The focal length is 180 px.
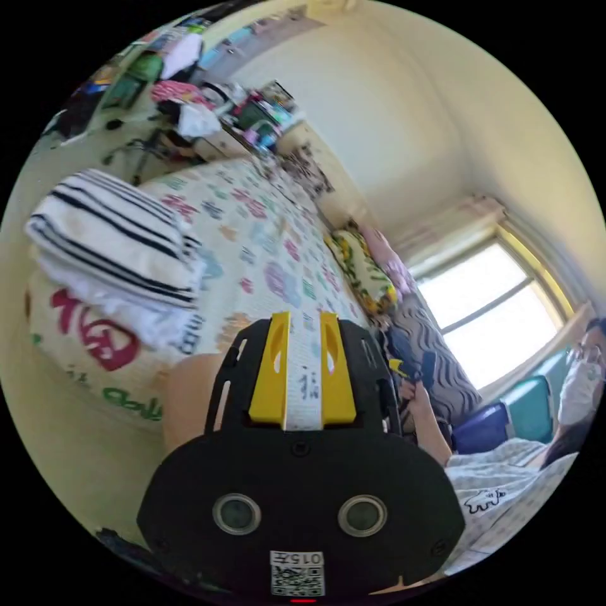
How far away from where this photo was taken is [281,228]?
33.66 inches

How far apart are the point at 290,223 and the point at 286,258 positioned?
0.423 meters

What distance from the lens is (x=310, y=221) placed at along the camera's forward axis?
1478mm

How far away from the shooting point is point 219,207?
51.7cm

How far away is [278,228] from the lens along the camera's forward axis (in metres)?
0.822

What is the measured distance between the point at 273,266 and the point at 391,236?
7.277ft

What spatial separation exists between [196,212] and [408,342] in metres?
1.398

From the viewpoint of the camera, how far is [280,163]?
1.331 m

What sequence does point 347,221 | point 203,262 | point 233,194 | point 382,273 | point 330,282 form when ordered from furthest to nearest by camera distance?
point 347,221 → point 382,273 → point 330,282 → point 233,194 → point 203,262

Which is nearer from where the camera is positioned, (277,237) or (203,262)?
(203,262)

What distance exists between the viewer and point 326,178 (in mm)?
1631

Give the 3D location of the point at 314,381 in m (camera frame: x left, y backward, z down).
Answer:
(-0.028, -0.510, 0.219)

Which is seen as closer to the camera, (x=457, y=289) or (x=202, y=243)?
(x=202, y=243)

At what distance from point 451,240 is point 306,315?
2106 mm

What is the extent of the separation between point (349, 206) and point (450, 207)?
147.7cm

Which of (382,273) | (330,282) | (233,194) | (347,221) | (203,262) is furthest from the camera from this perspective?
(347,221)

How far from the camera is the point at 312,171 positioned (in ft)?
4.902

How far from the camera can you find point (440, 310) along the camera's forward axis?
166.5 cm

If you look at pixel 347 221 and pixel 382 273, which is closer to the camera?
pixel 382 273

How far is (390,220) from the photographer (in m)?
2.168

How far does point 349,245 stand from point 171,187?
59.50 inches

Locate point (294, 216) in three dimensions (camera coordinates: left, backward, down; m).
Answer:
(0.074, -1.177, -0.659)

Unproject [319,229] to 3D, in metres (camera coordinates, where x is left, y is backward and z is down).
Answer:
(-0.139, -1.622, -0.767)
